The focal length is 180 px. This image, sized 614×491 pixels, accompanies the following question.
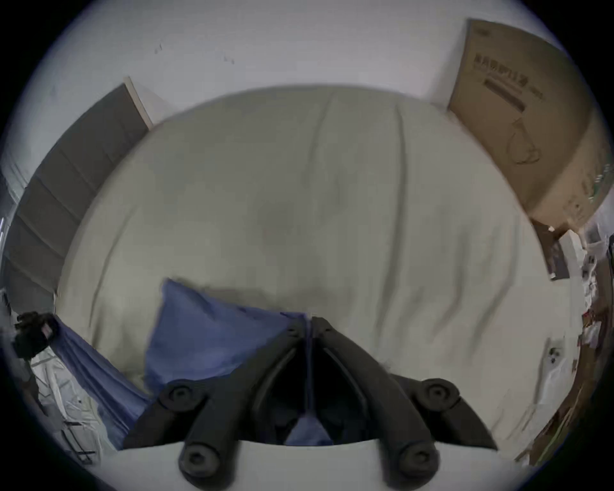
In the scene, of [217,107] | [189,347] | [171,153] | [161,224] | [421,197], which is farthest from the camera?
[217,107]

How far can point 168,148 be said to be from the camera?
1.302 feet

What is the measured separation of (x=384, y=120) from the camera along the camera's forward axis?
339 mm

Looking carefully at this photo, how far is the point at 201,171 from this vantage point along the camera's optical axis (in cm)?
29.6

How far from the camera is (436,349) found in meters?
0.138

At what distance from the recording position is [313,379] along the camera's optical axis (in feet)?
0.275

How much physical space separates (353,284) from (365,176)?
0.162m

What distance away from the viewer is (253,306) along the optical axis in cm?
17.8

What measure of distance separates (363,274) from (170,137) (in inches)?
28.60

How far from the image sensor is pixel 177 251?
0.217 metres

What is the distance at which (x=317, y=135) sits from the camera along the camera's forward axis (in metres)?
0.311

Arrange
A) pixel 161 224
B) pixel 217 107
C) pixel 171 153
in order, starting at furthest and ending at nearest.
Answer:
pixel 217 107, pixel 171 153, pixel 161 224

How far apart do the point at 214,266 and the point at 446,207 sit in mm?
329

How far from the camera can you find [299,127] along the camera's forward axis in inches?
13.13

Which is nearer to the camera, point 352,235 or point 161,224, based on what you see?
point 352,235

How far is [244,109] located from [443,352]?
0.705m

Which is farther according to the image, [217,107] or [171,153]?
[217,107]

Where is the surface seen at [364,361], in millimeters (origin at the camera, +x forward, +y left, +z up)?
(64, -24, -48)

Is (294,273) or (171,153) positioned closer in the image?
(294,273)

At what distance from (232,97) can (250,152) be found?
554 millimetres

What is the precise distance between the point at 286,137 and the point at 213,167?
0.153 m

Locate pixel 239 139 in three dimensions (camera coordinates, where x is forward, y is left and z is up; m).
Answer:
(0.336, 0.148, 0.234)

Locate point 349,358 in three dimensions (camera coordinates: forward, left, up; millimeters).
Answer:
(66, -18, -47)
